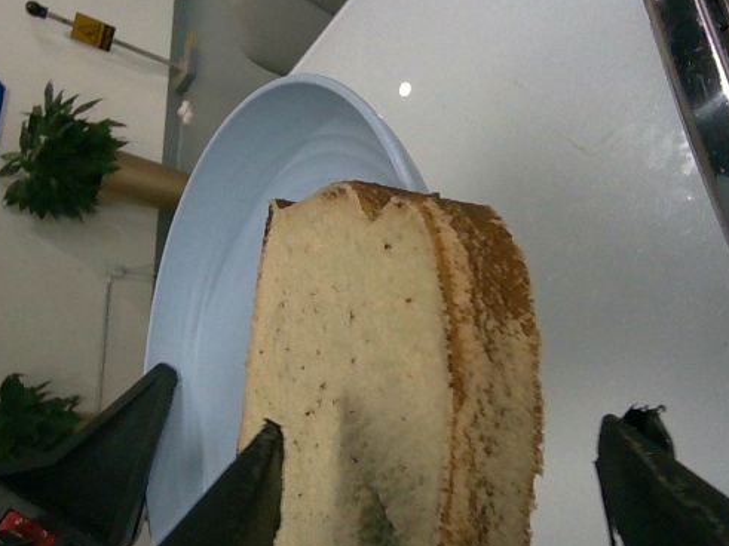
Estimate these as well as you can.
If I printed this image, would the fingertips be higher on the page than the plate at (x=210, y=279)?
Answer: no
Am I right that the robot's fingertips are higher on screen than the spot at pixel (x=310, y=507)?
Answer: yes
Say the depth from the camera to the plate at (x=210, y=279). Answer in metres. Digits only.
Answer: 0.268
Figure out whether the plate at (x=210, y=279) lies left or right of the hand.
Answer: left
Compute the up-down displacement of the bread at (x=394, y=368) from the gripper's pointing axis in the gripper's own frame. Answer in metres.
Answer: up by 0.009
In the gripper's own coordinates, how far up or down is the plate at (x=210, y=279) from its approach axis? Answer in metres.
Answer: down by 0.057
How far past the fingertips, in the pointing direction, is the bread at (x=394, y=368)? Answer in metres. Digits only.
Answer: 0.006
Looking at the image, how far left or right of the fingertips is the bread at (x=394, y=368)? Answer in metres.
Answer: left by 0.003
